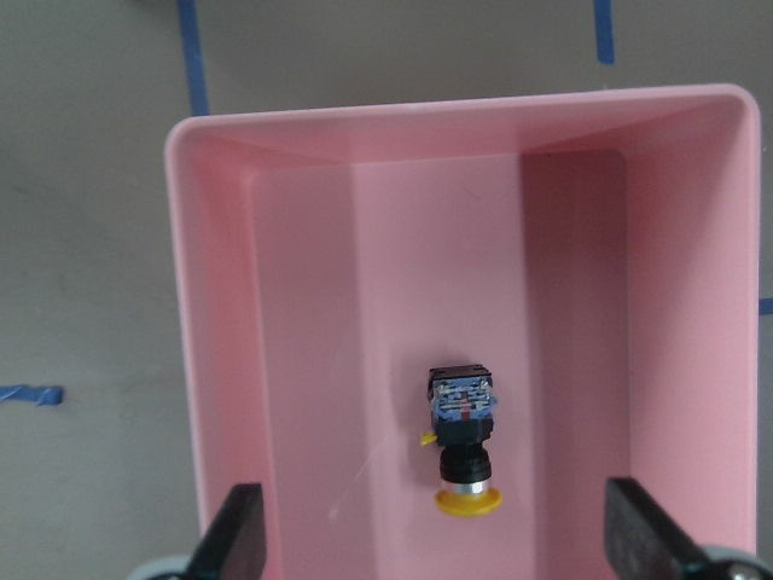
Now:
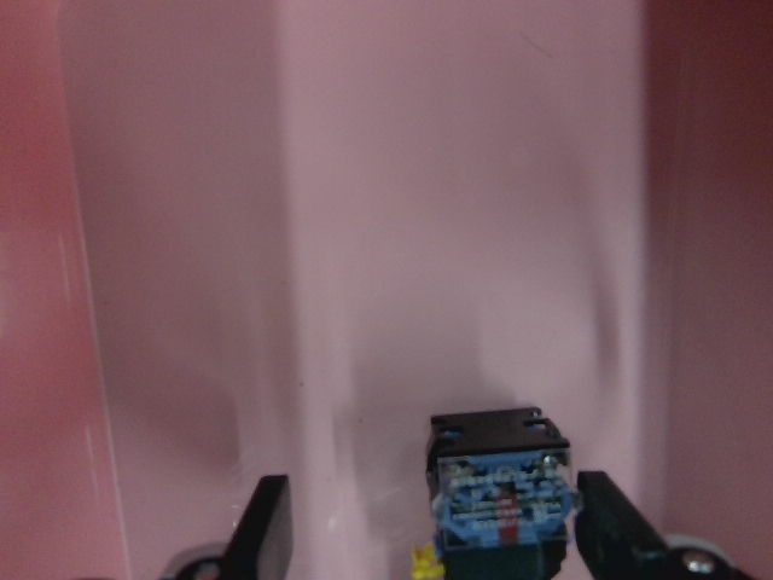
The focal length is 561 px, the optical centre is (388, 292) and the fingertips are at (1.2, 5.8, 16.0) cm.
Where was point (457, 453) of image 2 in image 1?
[441, 378]
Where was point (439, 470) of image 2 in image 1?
[433, 388]
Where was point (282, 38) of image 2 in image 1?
[356, 195]
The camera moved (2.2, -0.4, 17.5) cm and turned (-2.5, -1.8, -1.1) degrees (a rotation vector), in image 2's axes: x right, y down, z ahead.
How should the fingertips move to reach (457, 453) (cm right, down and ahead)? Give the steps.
Match in image 1: (441, 378)
Lens distortion: small
Corrected for the turn = (441, 378) rotated by (2.5, 1.8, 1.1) degrees = (457, 355)
Disparity in y = 355 - 453 = -98 px
Pixels from centre = 355 - 292 = 63 px
Depth = (focal length · move down - pixels from centre · move ahead) / disparity = (561 · (-0.4) - 63 · 17.5) / (-98) = (-224.4 - 1102.5) / (-98) = -1326.9 / (-98) = 13.5 cm
Right of the camera = (x - centre x) · depth / focal length = (457 - 388) · 13.5 / 561 = 1.7 cm
Down from the camera = (y - centre y) · depth / focal length = (453 - 292) · 13.5 / 561 = 3.9 cm
Offset = (right, down, depth) - fingertips = (1.7, 3.9, 13.5) - (1.2, 5.8, 16.0) = (0.5, -1.9, -2.5) cm
Is that point where the fingertips would close? no
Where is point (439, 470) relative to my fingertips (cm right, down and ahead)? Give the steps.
Match in image 1: (433, 388)
Lens distortion: small
Corrected for the turn = (433, 388) rotated by (2.5, 1.8, 1.1) degrees = (449, 364)
Disparity in y = 364 - 470 = -106 px
Pixels from centre = 364 - 292 = 72 px
Depth = (focal length · move down - pixels from centre · move ahead) / disparity = (561 · (-0.4) - 72 · 17.5) / (-106) = (-224.4 - 1260) / (-106) = -1484.4 / (-106) = 14.0 cm
Right of the camera = (x - centre x) · depth / focal length = (439 - 388) · 14.0 / 561 = 1.3 cm
Down from the camera = (y - centre y) · depth / focal length = (470 - 292) · 14.0 / 561 = 4.4 cm
Offset = (right, down, depth) - fingertips = (1.3, 4.4, 14.0) - (1.2, 5.8, 16.0) = (0.1, -1.4, -2.0) cm
Is that point where the fingertips would close? maybe
